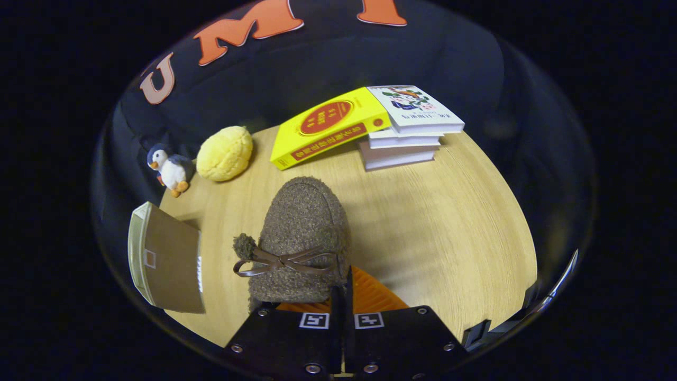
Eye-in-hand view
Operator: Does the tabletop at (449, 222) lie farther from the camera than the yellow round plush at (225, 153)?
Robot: Nope.
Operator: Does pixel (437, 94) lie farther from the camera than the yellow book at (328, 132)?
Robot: Yep.
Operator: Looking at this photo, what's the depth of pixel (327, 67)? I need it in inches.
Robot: 14.8 in.
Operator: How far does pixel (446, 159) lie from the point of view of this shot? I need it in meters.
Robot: 0.323 m.
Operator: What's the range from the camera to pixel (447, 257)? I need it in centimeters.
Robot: 22.0 cm.
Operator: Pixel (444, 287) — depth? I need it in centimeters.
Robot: 19.4 cm.
